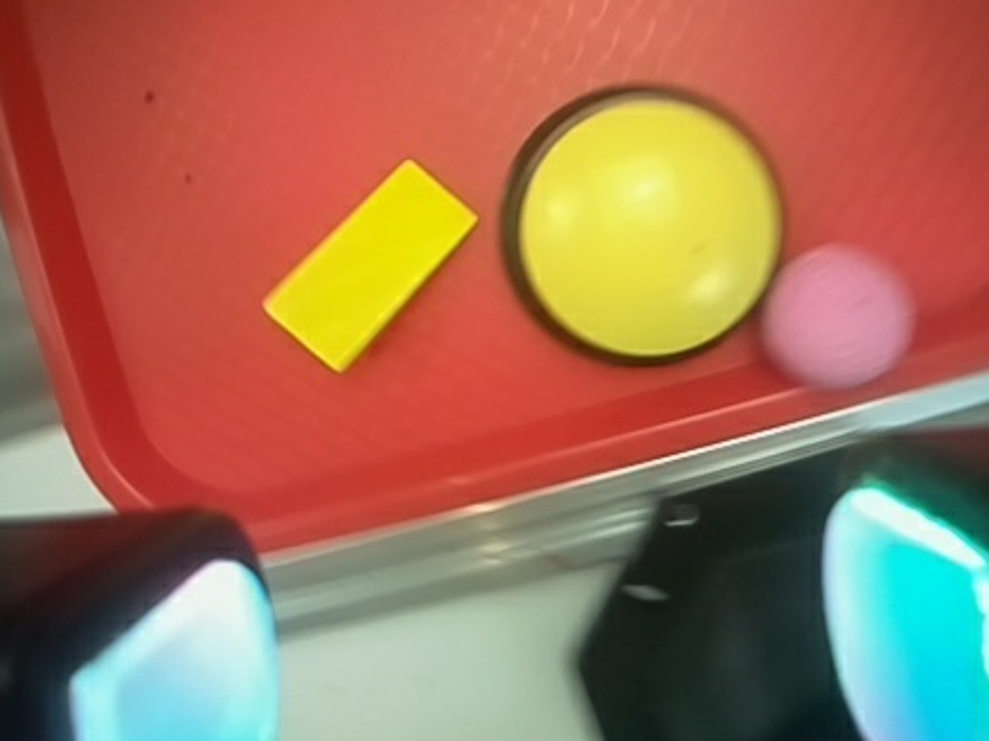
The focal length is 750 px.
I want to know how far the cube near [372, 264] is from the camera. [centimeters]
Roughly 22.6cm from the viewpoint.
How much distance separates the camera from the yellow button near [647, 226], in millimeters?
About 204mm from the camera.
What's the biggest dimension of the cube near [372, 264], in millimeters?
I make the cube near [372, 264] about 64mm.
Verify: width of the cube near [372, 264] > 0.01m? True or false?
true
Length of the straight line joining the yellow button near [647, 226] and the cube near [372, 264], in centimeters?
About 8.4cm, straight-line.
